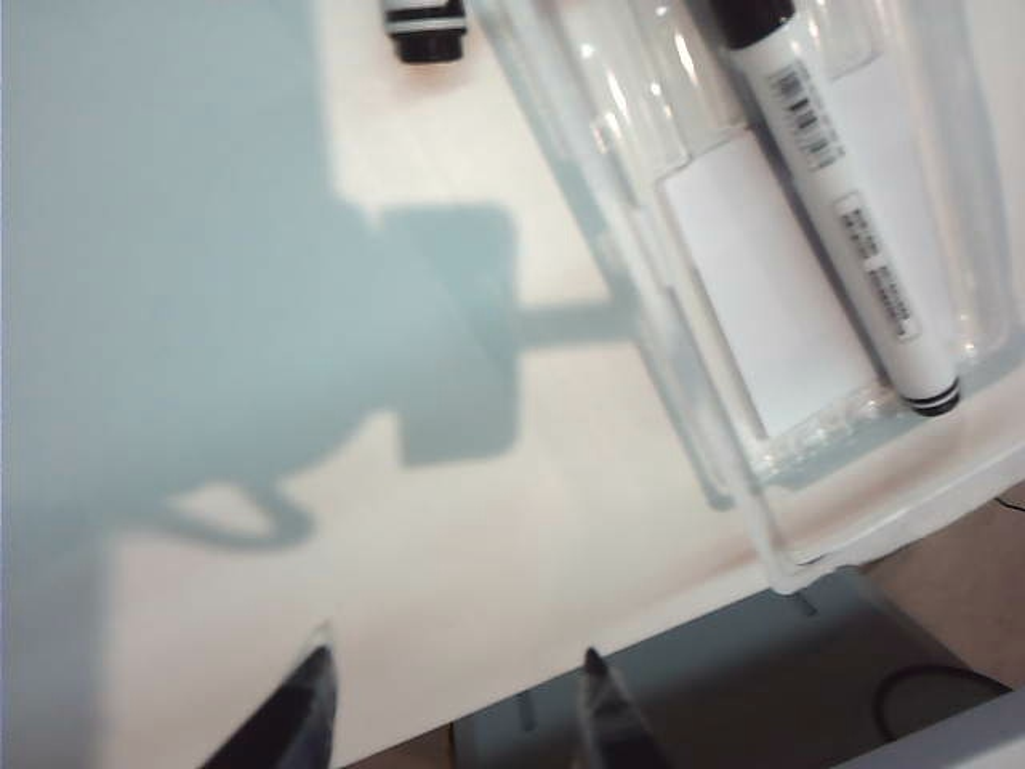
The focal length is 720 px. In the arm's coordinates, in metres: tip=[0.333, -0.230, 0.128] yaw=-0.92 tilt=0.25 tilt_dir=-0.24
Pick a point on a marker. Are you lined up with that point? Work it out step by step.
Marker: at (759, 28)
Where the gripper would land: (418, 412)
Offset right in the image ~ 0.067 m
Offset up in the image ~ 0.087 m
Image right, in the arm's axes = (cos(yaw), sin(yaw)) = (cos(-0.92), sin(-0.92)) = (0.606, -0.796)
Image up, in the arm's axes = (-sin(yaw), cos(yaw)) = (0.796, 0.606)
Move = offset right * image right + offset up * image up = 0.067 * (0.606, -0.796) + 0.087 * (0.796, 0.606) = (0.110, -0.001) m
Goal = tip + move = (0.333, -0.230) + (0.110, -0.001) = (0.443, -0.231) m
Length of the move = sqrt(0.110**2 + (-0.001)**2) = 0.110 m
Lined up (within 0.02 m)? 0.110 >= 0.02, so no
